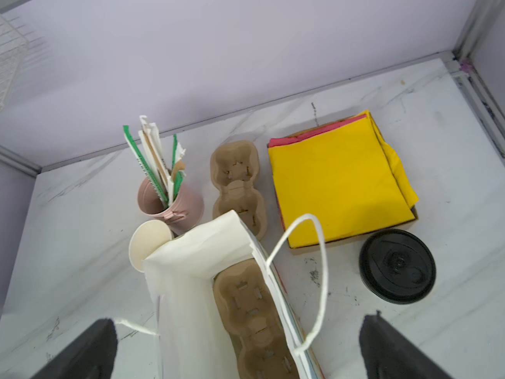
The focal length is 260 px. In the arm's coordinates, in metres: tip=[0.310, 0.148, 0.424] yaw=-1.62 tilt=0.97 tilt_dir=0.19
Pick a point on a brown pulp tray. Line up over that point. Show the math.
Brown pulp tray: pixel (267, 366)
Spot straight below the gripper: (292, 322)
Gap right in the image ≈ -0.076 m
Gap up in the image ≈ -0.060 m
Image right, in the arm's axes = (cos(yaw), sin(yaw)) = (cos(-1.62), sin(-1.62)) = (-0.049, -0.999)
Image up, in the arm's axes = (-sin(yaw), cos(yaw)) = (0.999, -0.049)
Move = gap right · image right + gap up · image up = -0.076 · (-0.049, -0.999) + (-0.060) · (0.999, -0.049) = (-0.056, 0.079) m
Goal = tip + move = (0.310, 0.148) + (-0.056, 0.079) = (0.254, 0.227) m
Distance to move = √((-0.056)² + 0.079²) = 0.097 m
Lined up before the move (within 0.02 m)? 0.097 ≥ 0.02, so no
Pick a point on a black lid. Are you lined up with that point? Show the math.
Black lid: pixel (395, 260)
Spot straight below the gripper: (292, 322)
Gap right in the image ≈ 0.120 m
Gap up in the image ≈ 0.064 m
Image right, in the arm's axes = (cos(yaw), sin(yaw)) = (cos(-1.62), sin(-1.62)) = (-0.049, -0.999)
Image up, in the arm's axes = (-sin(yaw), cos(yaw)) = (0.999, -0.049)
Move = gap right · image right + gap up · image up = 0.120 · (-0.049, -0.999) + 0.064 · (0.999, -0.049) = (0.058, -0.123) m
Goal = tip + move = (0.310, 0.148) + (0.058, -0.123) = (0.368, 0.025) m
Distance to move = √(0.058² + (-0.123)²) = 0.136 m
Lined up (within 0.02 m)? 0.136 ≥ 0.02, so no
